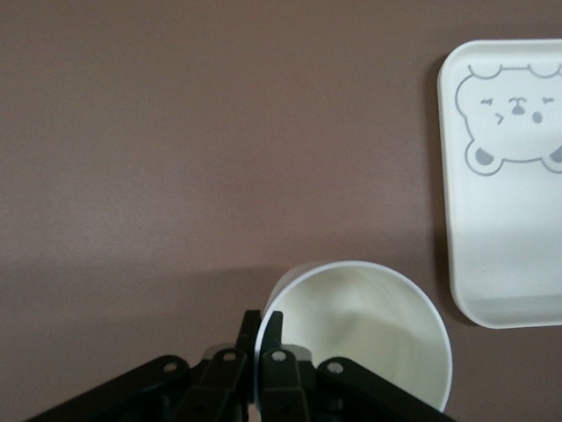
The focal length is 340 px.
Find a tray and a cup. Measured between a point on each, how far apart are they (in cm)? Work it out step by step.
Tray: at (500, 87), depth ≈ 27.3 cm
Cup: at (357, 311), depth ≈ 19.7 cm
Offset in the image plane ≈ 20.7 cm
Depth offset = 27.3 − 19.7 = 7.6 cm
Straight-line distance = √(offset in the image plane² + depth offset²) = √(20.7² + 7.6²) = 22.1 cm
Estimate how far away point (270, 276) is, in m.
0.26
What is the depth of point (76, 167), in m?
0.26
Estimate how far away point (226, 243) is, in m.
0.26
